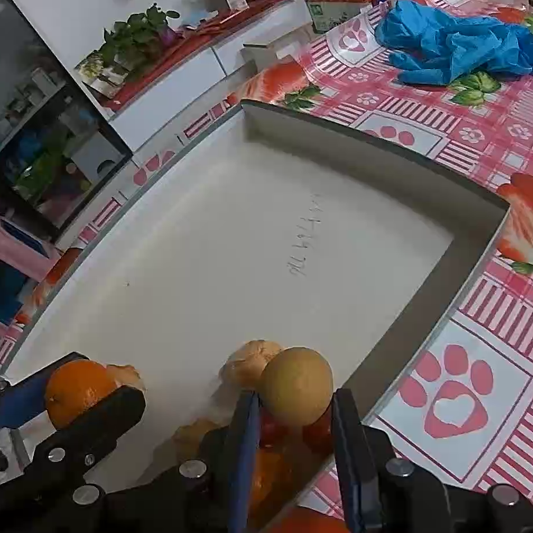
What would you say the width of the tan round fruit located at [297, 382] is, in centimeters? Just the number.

2.5

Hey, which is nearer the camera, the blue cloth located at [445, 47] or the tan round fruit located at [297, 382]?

tan round fruit

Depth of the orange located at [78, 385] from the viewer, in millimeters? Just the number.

127

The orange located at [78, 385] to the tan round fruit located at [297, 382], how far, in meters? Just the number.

0.092

